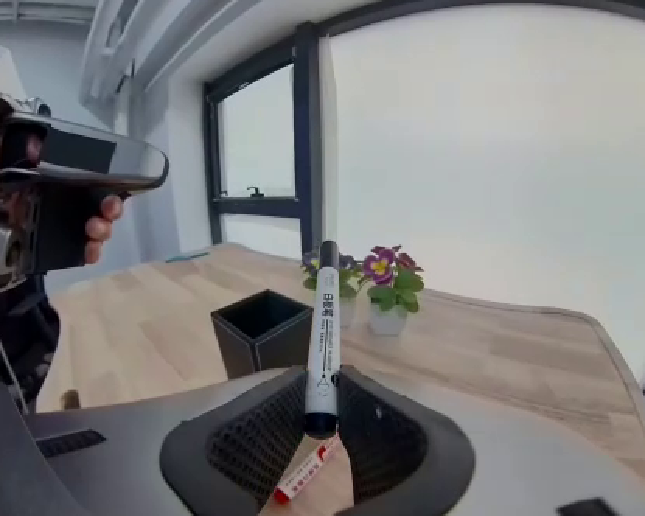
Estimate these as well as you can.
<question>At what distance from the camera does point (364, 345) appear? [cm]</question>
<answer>36.8 cm.</answer>
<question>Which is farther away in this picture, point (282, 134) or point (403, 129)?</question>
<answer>Probably point (282, 134).</answer>
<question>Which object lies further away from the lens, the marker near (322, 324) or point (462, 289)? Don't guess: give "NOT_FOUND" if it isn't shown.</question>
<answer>I'd go with point (462, 289).</answer>
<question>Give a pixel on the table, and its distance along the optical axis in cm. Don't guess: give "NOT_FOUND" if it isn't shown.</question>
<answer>(515, 358), 29.7 cm</answer>
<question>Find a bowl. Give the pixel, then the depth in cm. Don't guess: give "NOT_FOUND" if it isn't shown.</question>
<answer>NOT_FOUND</answer>
